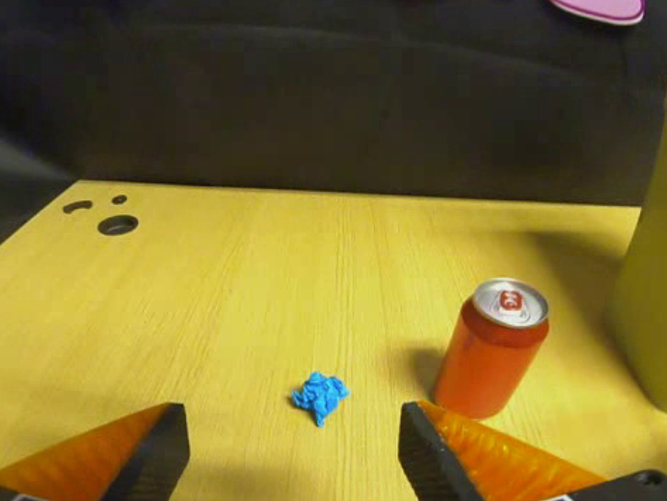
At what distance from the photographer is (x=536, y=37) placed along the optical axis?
43.8 centimetres

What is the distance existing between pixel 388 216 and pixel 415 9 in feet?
0.94

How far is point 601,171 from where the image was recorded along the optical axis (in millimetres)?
562

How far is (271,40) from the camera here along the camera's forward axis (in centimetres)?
44.5

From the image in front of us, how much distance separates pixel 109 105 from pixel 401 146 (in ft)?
1.23

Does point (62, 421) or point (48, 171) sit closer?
point (62, 421)

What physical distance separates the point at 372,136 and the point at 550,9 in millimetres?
288

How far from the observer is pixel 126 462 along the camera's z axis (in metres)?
0.10

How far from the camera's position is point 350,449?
27.9 centimetres

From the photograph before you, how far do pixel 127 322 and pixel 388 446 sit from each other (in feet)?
0.82

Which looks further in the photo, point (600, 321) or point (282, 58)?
point (282, 58)

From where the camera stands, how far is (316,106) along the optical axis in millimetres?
507

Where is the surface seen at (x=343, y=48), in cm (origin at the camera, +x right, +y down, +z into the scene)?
(1.5, -25.3, 45.6)

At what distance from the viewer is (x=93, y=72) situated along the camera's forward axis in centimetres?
45.1

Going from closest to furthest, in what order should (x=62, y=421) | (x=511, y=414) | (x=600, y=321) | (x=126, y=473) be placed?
(x=126, y=473), (x=62, y=421), (x=511, y=414), (x=600, y=321)

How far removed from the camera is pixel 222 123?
51.9 cm

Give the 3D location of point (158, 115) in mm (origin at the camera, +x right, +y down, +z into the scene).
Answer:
(-215, -188, 504)

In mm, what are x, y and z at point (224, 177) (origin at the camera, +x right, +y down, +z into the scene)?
(-145, -111, 584)

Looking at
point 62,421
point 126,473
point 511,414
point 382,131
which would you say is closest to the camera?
point 126,473

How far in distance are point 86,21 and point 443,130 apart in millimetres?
460

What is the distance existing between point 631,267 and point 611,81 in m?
0.28

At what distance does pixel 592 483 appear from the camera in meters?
0.09
